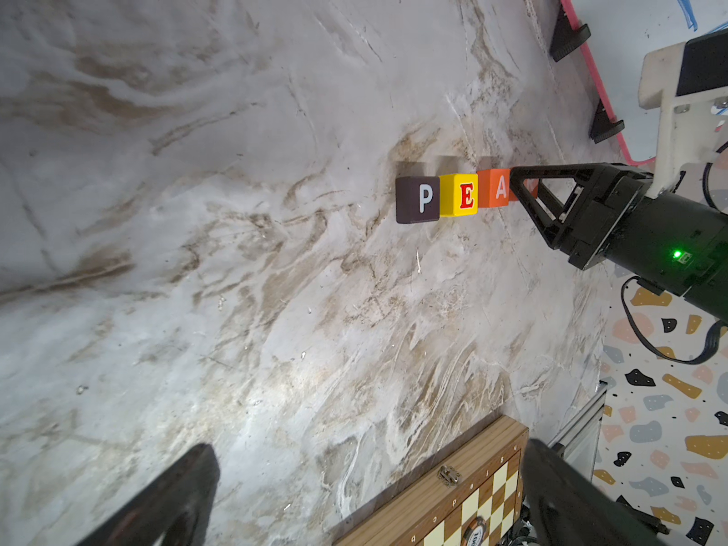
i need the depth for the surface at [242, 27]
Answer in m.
About 0.150 metres.

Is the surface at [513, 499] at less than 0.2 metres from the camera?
No.

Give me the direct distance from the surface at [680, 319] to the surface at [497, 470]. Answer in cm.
About 44.2 centimetres apart.

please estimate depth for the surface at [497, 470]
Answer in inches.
11.9 inches or so.

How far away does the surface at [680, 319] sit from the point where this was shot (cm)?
The surface at [680, 319] sits about 49.0 centimetres away.

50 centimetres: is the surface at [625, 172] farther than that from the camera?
No.

